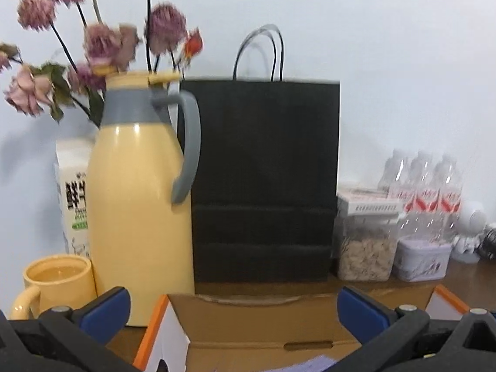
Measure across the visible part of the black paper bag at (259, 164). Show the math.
True size ~ 32.0 cm
Opposite edges: (259, 81), (259, 281)
Size in pixels = 281 - 81 = 200 px
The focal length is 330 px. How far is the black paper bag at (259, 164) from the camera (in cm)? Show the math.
Distance from the camera = focal length * true size / size in pixels = 330 * 32.0 / 200 = 52.8 cm
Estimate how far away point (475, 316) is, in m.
0.076
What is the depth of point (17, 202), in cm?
62.2
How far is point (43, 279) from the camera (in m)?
0.377
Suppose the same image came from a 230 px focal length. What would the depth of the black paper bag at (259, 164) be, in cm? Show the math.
Distance from the camera = focal length * true size / size in pixels = 230 * 32.0 / 200 = 36.8 cm
